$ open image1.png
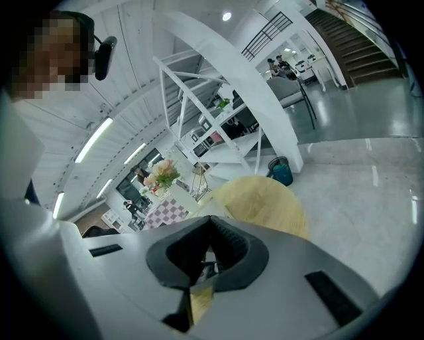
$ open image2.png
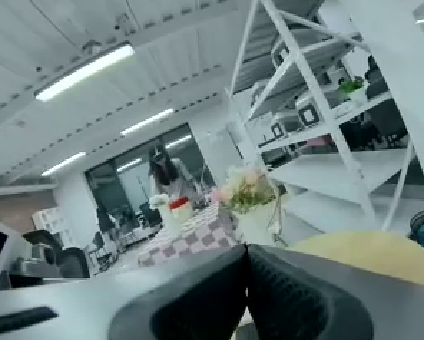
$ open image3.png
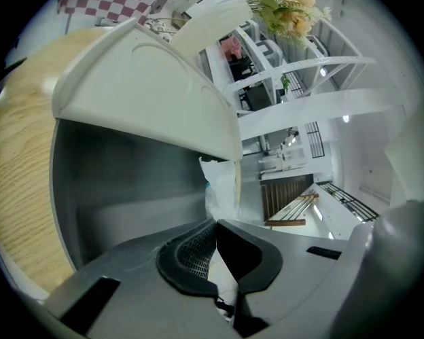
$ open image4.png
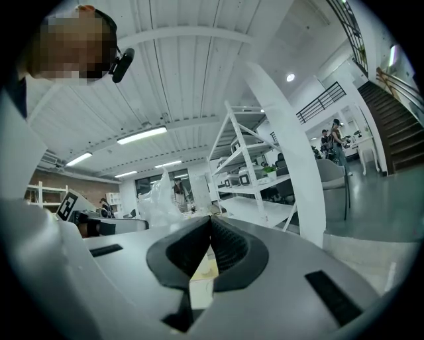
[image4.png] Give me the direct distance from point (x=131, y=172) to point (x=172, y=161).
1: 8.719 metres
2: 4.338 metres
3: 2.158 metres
3
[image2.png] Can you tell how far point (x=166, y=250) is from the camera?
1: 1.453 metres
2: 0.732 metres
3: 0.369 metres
1
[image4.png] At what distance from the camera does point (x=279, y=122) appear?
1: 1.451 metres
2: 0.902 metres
2
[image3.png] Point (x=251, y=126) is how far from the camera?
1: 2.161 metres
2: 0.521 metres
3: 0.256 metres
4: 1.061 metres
4
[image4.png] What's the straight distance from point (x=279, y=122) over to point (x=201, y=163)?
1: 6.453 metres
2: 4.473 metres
2
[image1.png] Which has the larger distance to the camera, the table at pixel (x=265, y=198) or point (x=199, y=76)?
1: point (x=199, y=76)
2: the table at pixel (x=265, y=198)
1
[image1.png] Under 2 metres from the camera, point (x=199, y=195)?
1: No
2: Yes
2
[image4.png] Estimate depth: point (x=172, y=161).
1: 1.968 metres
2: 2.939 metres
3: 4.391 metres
3
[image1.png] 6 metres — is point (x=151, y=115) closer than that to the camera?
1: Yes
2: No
1
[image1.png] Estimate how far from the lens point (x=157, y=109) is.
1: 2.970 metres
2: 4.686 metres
1
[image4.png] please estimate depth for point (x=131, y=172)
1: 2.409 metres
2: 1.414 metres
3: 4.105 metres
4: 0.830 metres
3
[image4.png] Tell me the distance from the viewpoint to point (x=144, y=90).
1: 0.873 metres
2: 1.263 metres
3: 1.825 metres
2
